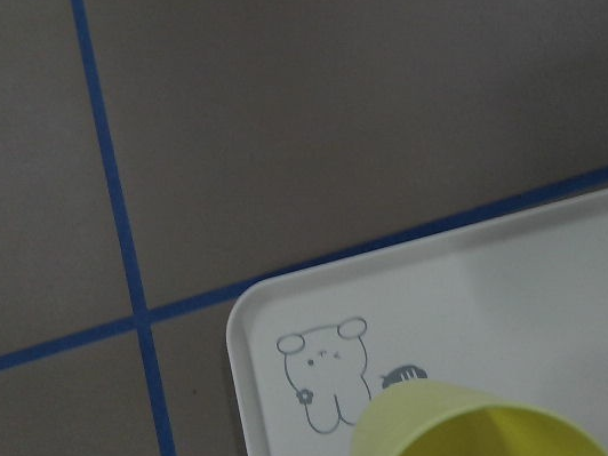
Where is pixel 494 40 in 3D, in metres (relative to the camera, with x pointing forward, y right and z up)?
(0.393, 0.142, 0.140)

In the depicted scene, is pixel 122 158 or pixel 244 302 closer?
pixel 244 302

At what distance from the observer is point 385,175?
385 mm

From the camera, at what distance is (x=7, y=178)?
439 mm

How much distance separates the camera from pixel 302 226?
38.9 centimetres

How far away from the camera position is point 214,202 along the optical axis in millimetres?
405

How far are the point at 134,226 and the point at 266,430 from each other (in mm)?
181

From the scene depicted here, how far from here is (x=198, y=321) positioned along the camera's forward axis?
379mm

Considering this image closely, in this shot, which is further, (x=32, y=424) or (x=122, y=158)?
(x=122, y=158)

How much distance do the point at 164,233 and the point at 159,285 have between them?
39 millimetres

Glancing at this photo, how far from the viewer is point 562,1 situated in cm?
39.3

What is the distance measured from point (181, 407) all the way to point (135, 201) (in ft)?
0.520

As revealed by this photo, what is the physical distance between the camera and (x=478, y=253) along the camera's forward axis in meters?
0.351

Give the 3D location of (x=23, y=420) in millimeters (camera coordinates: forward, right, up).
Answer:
(379, -198, -136)

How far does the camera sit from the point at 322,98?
412mm

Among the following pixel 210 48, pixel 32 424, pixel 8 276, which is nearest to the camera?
pixel 32 424

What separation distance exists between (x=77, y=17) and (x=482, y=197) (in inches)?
14.78

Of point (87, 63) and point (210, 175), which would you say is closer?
point (210, 175)

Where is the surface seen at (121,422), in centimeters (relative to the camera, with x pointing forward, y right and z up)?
(36.8, -12.5, -13.4)

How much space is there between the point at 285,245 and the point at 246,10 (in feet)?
0.674

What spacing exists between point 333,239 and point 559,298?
155 millimetres

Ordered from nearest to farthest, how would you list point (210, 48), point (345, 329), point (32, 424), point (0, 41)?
point (345, 329)
point (32, 424)
point (210, 48)
point (0, 41)

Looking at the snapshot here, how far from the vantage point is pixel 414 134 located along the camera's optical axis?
1.270 feet
